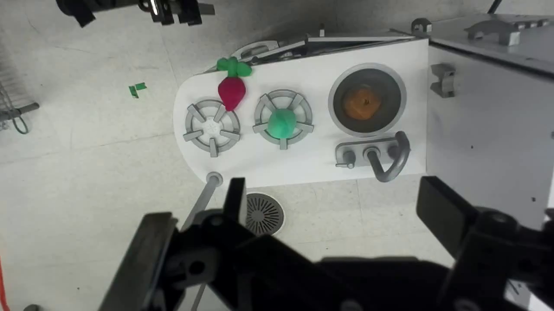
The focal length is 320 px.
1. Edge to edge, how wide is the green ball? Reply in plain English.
The breadth of the green ball is about 56mm.
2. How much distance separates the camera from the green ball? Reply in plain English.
The estimated depth of the green ball from the camera is 646mm.
